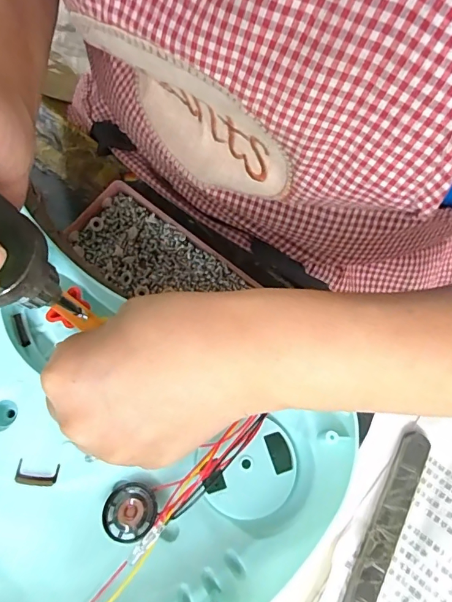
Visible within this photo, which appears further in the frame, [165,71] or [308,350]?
[165,71]

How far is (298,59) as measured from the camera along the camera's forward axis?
0.477ft

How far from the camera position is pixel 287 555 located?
0.661ft

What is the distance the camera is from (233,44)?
0.151m

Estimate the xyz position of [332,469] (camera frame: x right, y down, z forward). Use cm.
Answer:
(5.3, 8.4, 21.4)

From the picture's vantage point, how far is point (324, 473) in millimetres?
217

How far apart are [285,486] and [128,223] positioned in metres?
0.206

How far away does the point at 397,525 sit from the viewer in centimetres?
26.0

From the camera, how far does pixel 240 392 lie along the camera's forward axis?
0.170 meters

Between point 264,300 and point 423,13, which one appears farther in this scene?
point 264,300

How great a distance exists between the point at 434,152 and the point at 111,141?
0.259 metres

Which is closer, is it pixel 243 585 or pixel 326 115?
pixel 326 115

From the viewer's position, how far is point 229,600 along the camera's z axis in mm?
200

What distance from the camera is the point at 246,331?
167mm

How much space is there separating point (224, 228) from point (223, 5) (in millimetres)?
171

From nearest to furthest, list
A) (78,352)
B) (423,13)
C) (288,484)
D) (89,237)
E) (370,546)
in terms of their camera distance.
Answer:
(423,13) → (78,352) → (288,484) → (370,546) → (89,237)

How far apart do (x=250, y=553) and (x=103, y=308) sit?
0.543ft

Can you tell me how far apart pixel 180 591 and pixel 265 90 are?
0.228 metres

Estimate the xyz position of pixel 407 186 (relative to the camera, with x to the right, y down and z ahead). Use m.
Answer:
(0.070, -0.044, 0.166)

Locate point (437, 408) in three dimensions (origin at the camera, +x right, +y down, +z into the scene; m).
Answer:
(0.085, 0.043, 0.174)

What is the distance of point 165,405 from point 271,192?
11.9 cm

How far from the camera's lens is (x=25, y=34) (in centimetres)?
22.2

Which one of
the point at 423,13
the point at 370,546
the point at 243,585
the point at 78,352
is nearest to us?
the point at 423,13
